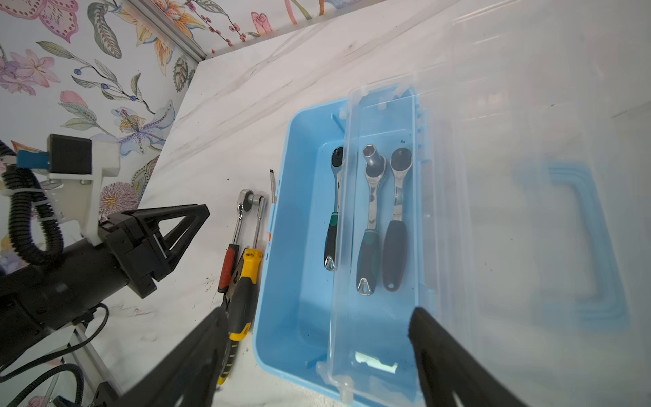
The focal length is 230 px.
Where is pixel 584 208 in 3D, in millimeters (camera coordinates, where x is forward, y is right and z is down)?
(192, 225, 13)

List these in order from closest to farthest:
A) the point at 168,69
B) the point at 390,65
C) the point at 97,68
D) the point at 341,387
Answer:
the point at 341,387 → the point at 390,65 → the point at 97,68 → the point at 168,69

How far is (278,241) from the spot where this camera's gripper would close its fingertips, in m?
0.17

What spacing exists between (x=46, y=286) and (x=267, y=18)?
58.0 centimetres

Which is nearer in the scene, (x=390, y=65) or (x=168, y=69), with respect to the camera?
(x=390, y=65)

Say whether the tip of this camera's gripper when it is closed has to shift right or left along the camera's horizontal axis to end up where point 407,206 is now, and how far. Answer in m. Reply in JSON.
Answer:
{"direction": "right", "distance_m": 0.102}

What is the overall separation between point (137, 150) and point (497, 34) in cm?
78.7

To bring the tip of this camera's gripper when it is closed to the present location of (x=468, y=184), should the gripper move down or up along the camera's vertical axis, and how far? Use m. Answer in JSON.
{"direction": "up", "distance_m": 0.058}

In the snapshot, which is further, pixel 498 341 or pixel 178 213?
pixel 178 213

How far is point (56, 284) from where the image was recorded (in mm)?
185

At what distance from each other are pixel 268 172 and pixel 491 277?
321mm

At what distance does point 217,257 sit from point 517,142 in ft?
1.41

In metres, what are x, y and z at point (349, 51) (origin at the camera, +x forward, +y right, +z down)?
(0.386, 0.055, -0.223)

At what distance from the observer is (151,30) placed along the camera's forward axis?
2.011 ft

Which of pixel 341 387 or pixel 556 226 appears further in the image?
pixel 556 226

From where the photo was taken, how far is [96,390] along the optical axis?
391 mm

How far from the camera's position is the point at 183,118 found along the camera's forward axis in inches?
23.93

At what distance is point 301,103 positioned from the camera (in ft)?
1.32

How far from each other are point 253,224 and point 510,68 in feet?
1.26

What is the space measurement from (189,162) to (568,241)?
2.004 feet

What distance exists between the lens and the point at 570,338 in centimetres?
17.4

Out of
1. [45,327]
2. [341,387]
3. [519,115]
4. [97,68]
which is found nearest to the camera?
[341,387]

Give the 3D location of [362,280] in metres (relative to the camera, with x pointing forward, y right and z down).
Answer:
(0.248, 0.050, 0.090)

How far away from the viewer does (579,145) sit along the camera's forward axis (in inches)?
8.08

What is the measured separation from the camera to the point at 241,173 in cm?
42.4

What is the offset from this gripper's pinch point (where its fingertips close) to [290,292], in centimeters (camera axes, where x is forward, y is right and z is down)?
(17.4, -3.0, 5.9)

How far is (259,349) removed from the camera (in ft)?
0.72
